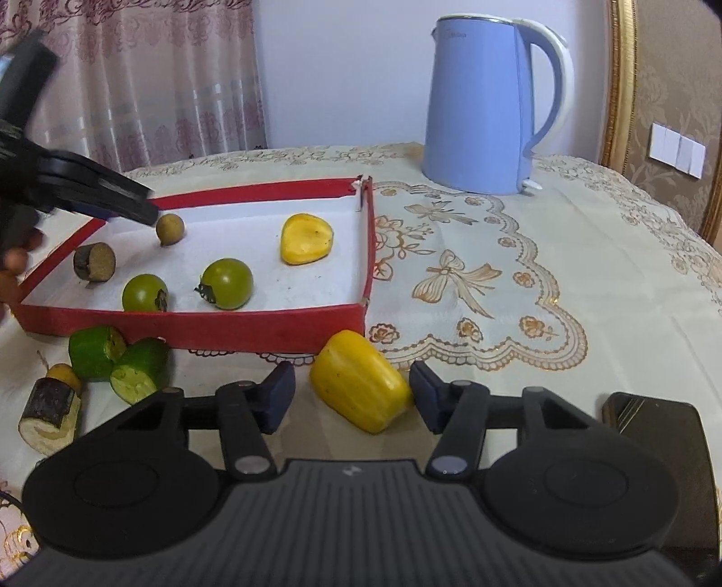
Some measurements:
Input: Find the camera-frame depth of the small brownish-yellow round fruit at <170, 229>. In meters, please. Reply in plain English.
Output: The camera is separated from the small brownish-yellow round fruit at <170, 229> by 0.281 m.
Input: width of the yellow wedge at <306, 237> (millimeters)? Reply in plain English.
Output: The yellow wedge at <306, 237> has a width of 40 mm.
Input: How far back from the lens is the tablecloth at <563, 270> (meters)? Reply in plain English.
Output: Relative to the camera, the tablecloth at <563, 270> sits at a depth of 0.238 m.
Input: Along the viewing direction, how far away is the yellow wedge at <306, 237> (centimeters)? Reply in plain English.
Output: The yellow wedge at <306, 237> sits 24.6 cm from the camera.
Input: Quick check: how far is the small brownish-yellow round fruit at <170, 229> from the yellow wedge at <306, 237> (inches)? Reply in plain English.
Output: Between the small brownish-yellow round fruit at <170, 229> and the yellow wedge at <306, 237>, the distance is 5.6 in.
